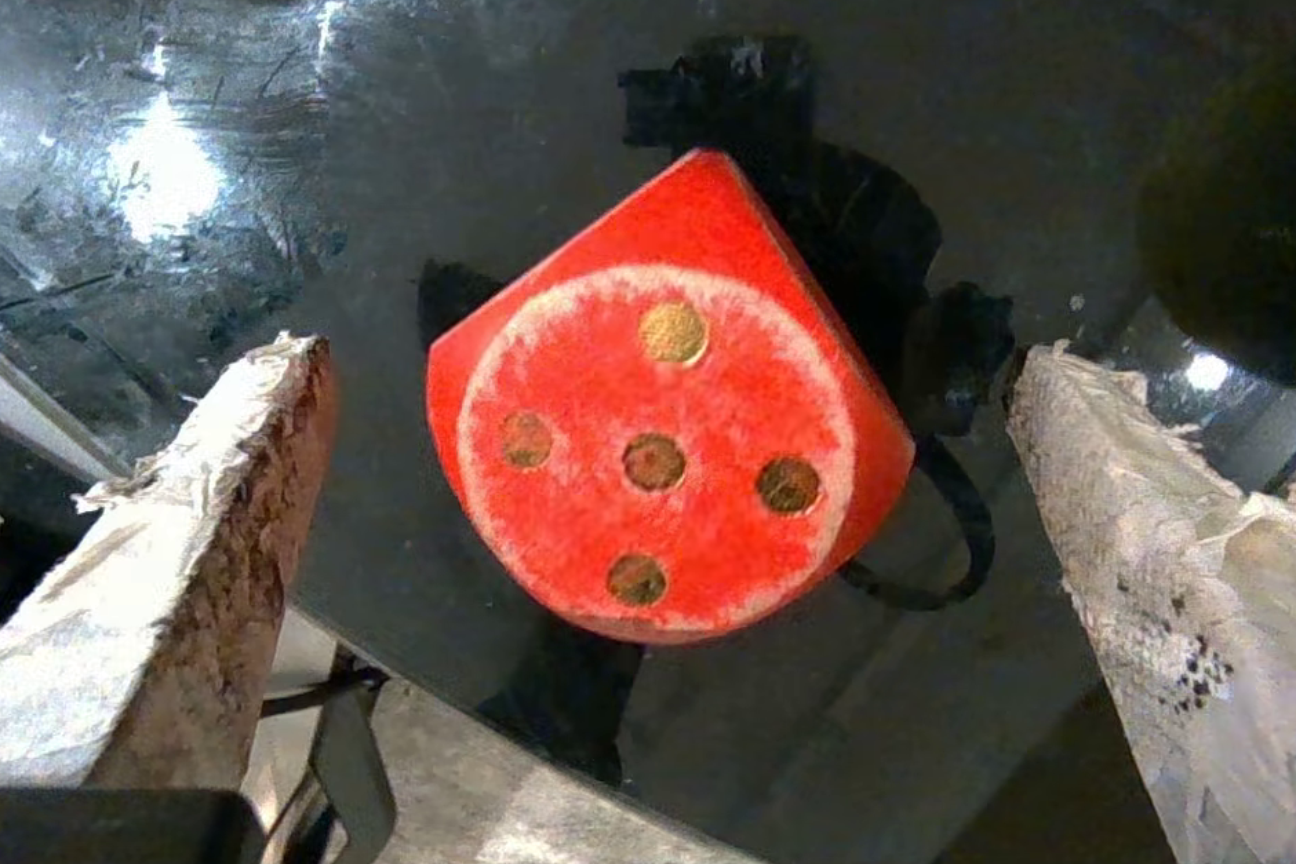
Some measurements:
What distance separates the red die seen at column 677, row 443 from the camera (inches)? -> 3.8 in
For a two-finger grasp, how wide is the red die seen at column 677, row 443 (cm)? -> 4.6 cm
